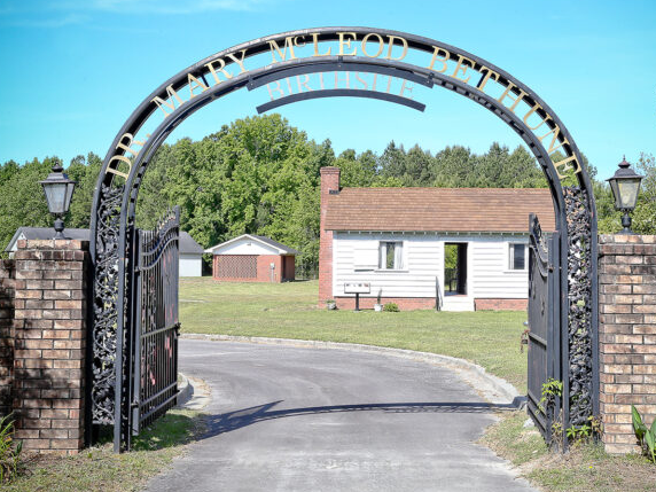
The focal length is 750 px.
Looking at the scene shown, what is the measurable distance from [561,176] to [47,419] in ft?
20.2

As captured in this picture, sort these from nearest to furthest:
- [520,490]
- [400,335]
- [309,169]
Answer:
[520,490] → [400,335] → [309,169]

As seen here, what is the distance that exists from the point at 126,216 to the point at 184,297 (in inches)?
1261

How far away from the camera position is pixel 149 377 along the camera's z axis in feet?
29.7

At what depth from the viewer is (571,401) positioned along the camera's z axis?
7.97 metres

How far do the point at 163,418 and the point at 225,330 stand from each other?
493 inches

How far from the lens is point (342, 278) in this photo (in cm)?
3033

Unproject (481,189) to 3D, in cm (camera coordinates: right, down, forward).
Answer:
(678, -249, 3289)

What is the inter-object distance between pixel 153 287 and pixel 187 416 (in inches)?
92.6

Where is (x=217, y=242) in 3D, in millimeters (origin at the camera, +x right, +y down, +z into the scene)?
(-10951, -355, 75142)

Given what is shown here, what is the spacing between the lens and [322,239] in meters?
30.5

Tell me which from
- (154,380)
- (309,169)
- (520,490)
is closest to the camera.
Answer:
(520,490)

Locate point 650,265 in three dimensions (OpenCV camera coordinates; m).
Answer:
(3.36, 0.20, 7.66)

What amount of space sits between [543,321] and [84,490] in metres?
5.27

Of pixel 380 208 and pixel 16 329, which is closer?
pixel 16 329

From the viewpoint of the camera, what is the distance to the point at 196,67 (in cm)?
828

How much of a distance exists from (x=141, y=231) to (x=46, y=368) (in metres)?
1.77

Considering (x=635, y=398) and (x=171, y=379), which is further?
(x=171, y=379)

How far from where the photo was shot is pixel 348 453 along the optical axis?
8.47m

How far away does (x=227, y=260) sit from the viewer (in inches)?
2292

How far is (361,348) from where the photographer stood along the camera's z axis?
62.1ft

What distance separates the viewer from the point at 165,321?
32.1 feet
